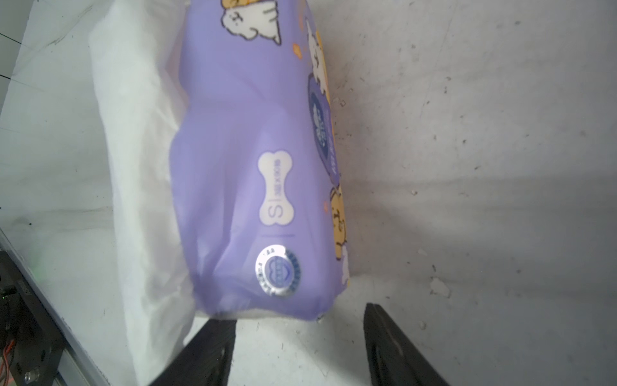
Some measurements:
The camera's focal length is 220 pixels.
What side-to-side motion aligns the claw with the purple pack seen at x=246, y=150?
1.8 centimeters to the left
